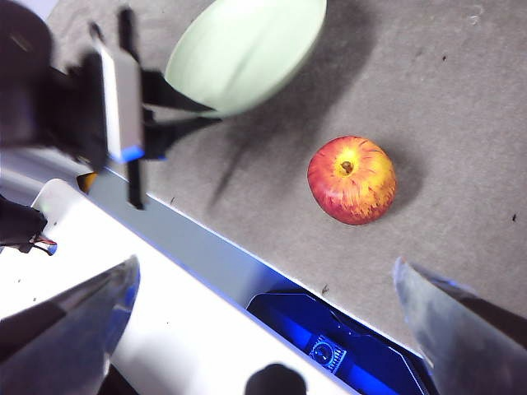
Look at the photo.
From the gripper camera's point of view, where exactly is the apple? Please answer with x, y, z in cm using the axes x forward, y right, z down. (28.9, 6.4, -1.2)
